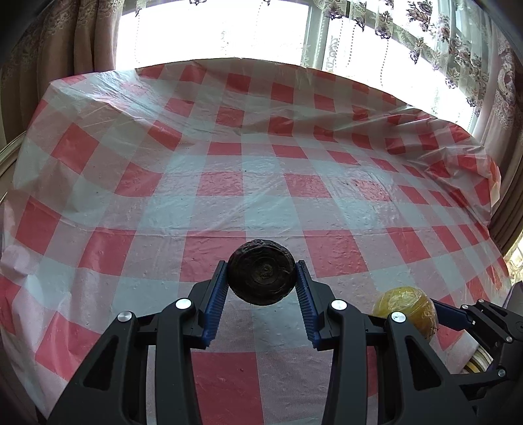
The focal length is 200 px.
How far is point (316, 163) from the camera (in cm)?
32.2
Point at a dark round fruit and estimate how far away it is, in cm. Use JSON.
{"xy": [262, 267], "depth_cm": 11.0}
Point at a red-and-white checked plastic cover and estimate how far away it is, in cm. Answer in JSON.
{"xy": [146, 173], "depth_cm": 24.3}
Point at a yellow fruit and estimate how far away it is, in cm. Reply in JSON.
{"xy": [409, 300], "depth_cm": 10.5}
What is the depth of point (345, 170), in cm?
31.8
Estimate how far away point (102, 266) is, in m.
0.136
